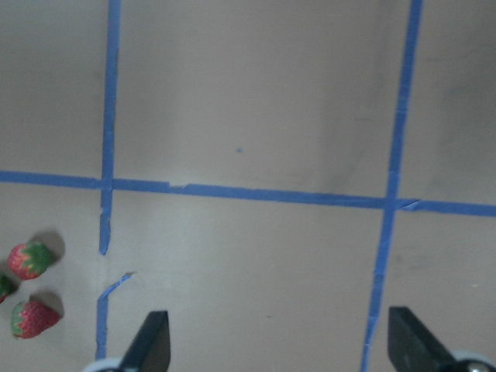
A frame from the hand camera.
To touch the strawberry at column 33, row 317, the robot must shift its gripper 0.19 m left, 0.07 m down and 0.13 m forward.
